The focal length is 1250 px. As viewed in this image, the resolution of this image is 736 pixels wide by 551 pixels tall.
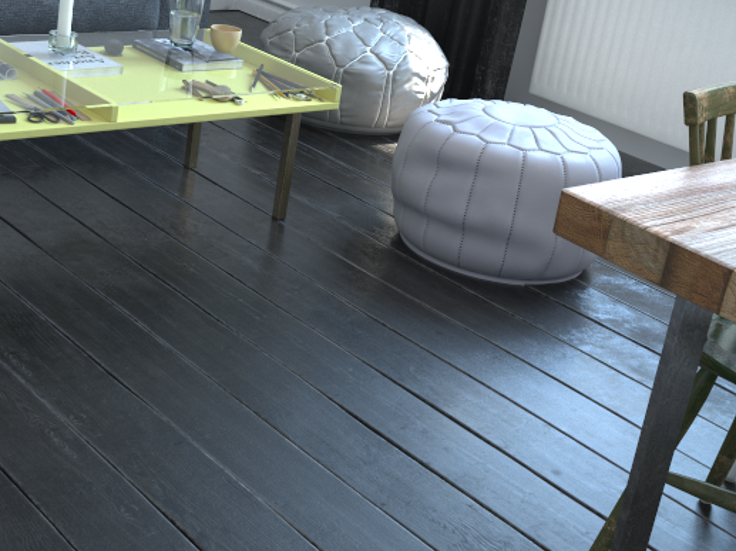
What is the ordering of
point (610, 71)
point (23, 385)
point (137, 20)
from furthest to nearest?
point (610, 71) > point (137, 20) > point (23, 385)

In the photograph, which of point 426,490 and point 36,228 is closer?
point 426,490

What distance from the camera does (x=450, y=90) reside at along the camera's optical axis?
15.9 ft

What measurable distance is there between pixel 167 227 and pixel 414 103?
51.7 inches

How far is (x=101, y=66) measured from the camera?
11.2 m

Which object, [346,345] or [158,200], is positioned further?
[158,200]

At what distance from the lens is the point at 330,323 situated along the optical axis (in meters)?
2.87

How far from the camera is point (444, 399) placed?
2.63 meters

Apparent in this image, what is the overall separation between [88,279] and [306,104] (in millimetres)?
749

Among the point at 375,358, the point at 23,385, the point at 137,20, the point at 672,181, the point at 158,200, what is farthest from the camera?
the point at 137,20

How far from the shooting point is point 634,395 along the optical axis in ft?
9.18

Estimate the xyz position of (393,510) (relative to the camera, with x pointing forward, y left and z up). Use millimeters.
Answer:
(2231, -43, -407)

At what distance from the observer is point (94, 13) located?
401 centimetres

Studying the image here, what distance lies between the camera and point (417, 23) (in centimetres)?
492

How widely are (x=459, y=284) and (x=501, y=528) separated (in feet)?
3.51

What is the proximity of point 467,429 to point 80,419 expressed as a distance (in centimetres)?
76

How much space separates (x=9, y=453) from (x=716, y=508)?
130 cm

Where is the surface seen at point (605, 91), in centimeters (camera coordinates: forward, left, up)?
(453, -85, 66)

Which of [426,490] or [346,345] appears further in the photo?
[346,345]

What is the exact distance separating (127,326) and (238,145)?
1387mm

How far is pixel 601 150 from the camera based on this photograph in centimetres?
328

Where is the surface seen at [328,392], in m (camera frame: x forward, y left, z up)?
(2.58, 0.08, -0.24)

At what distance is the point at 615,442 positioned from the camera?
8.49 feet
